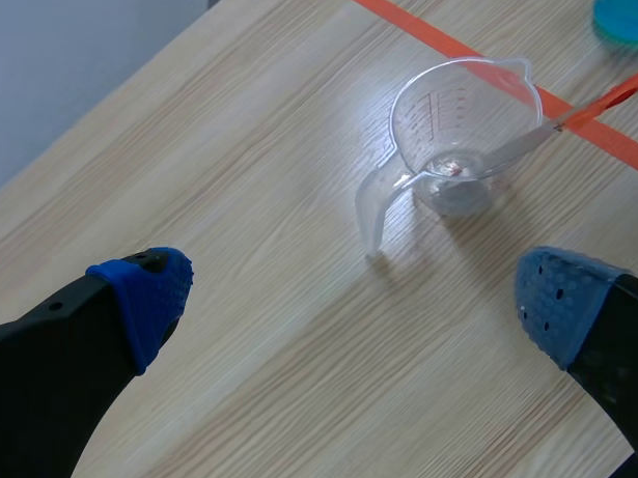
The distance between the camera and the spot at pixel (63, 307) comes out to 7.5 centimetres.
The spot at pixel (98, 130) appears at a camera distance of 48.5 centimetres.
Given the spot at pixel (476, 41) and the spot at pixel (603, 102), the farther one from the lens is the spot at pixel (476, 41).
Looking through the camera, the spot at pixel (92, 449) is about 33.6 centimetres away.
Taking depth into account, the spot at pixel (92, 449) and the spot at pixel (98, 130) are 34.9 centimetres apart.
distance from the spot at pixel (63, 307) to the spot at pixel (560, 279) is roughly 10.3 centimetres
